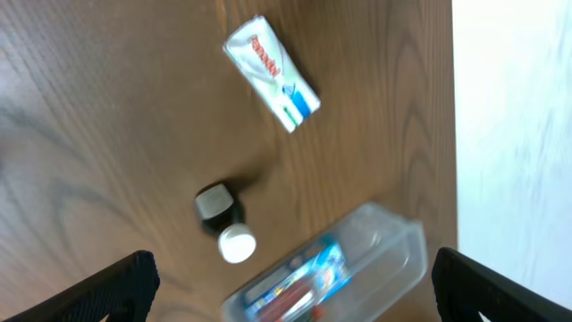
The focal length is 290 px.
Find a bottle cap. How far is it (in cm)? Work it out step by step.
Pixel: (237, 241)
Opposite edges: (228, 226), (244, 259)
Size in pixels = sqrt((244 - 228)**2 + (259 - 226)**2) = 37 px
Real size ~ 3.6 cm
Depth = focal length * real size / size in pixels = 290 * 3.6 / 37 = 28.2 cm
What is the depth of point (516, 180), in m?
0.476
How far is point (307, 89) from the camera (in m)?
0.340
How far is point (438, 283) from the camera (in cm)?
9.2
